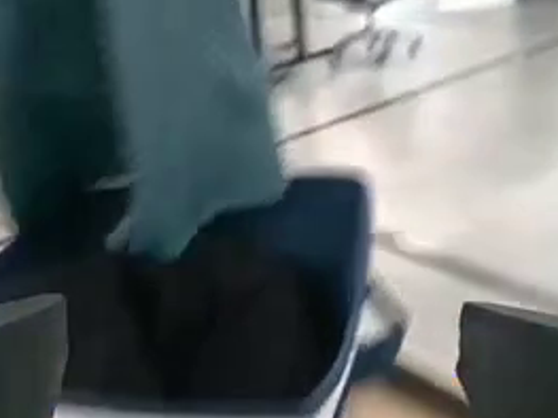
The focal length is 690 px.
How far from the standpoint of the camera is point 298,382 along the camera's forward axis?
0.432m

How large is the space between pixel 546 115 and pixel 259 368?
3681 mm

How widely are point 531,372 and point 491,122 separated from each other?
152.01 inches

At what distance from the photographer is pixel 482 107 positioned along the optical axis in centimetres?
401.1

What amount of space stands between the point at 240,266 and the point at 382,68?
15.134 ft

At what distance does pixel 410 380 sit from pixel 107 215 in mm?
276

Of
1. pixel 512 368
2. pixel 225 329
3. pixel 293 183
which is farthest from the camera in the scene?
pixel 293 183

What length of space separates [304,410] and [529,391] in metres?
0.245

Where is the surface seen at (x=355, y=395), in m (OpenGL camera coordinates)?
(0.058, -0.145, -0.546)

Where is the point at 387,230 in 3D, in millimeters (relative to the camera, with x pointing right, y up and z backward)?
(415, -84, -2781)

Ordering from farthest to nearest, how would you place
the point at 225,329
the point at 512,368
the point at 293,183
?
the point at 293,183 > the point at 225,329 > the point at 512,368

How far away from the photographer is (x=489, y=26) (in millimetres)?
5578

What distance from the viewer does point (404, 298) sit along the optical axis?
91.12 inches

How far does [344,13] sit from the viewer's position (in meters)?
5.662

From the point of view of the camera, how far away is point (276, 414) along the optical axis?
334 mm

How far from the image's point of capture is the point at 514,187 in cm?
301.8

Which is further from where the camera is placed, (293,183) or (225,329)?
(293,183)

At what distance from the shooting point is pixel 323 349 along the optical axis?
0.472 metres

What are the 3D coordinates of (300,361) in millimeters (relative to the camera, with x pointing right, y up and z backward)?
(12, -98, -446)

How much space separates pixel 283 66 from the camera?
5.249 metres

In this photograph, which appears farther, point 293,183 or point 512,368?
point 293,183

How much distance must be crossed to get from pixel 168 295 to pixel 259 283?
0.211 feet
